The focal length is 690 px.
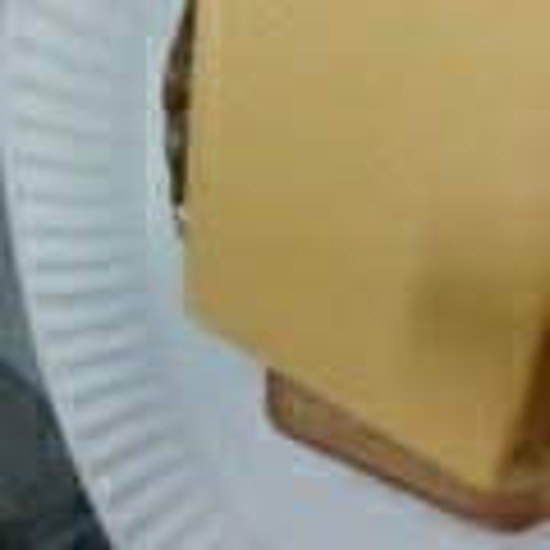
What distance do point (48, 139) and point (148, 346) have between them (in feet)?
0.180

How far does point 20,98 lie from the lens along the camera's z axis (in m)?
0.165

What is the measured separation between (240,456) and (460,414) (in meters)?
0.083

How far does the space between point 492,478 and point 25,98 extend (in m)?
0.135

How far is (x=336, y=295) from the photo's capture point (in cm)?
10.3

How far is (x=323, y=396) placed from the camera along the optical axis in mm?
109

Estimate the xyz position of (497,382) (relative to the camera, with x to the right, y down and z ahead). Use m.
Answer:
(0.025, 0.011, 0.087)

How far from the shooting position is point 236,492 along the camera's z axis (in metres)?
0.166

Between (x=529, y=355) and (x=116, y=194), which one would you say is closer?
(x=529, y=355)

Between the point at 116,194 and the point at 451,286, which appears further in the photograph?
the point at 116,194

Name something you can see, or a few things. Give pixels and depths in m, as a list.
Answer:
- toast (391, 451): 0.113 m
- cheese (368, 217): 0.097 m

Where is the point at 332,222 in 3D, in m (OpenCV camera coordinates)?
(0.005, -0.011, 0.102)

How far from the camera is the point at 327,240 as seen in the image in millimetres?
103

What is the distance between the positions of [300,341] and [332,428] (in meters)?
0.021

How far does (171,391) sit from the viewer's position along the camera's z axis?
0.175m

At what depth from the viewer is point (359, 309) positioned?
0.331 ft

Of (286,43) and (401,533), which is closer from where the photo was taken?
(286,43)

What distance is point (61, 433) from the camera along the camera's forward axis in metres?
0.223
